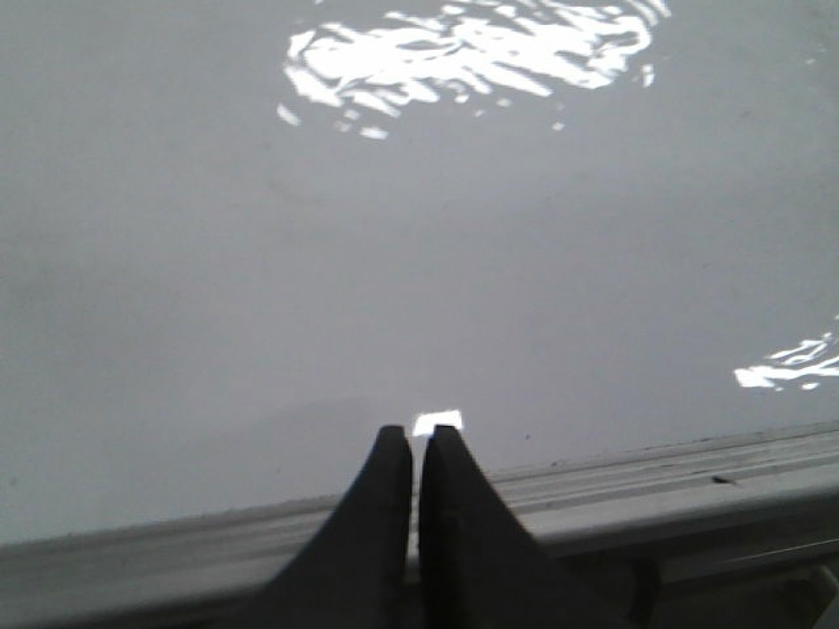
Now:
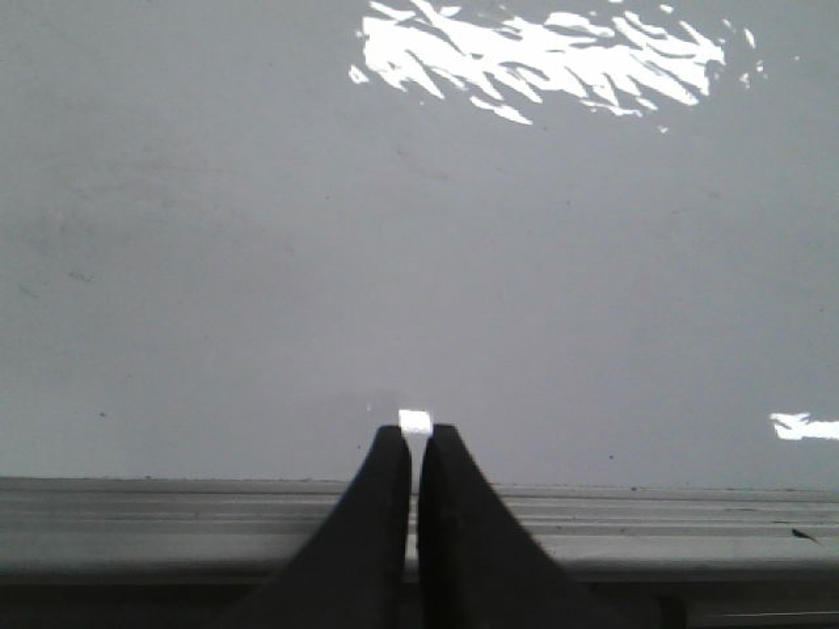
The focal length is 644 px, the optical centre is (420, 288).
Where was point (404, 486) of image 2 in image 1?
on the gripper
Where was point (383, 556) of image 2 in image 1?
on the gripper
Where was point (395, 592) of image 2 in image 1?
on the gripper
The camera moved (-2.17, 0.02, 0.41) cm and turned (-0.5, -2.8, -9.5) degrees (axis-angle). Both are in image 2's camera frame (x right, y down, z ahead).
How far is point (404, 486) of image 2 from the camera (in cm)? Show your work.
Match in image 1: it moves with the camera, so can't triangulate
Depth by eye ~ 9.3 cm
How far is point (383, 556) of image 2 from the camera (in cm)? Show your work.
Match in image 1: it moves with the camera, so can't triangulate
Depth by eye ~ 7.4 cm
